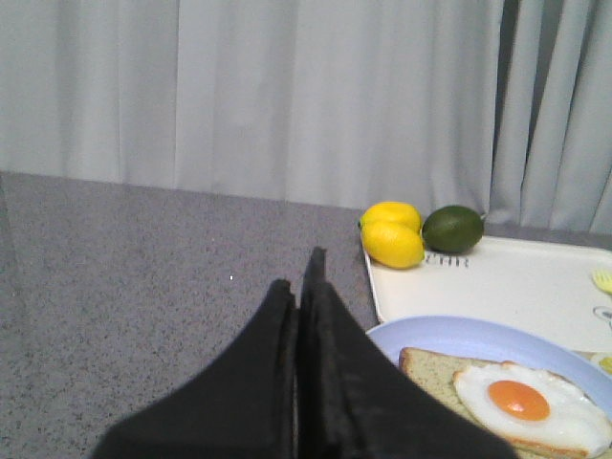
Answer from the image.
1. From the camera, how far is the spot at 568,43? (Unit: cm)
67.9cm
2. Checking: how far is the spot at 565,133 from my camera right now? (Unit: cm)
73.7cm
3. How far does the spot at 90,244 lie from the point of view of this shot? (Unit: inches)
22.5in
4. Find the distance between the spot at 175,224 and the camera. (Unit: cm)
65.0cm
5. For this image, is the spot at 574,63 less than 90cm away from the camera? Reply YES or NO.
YES
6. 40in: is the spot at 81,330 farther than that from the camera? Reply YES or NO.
NO
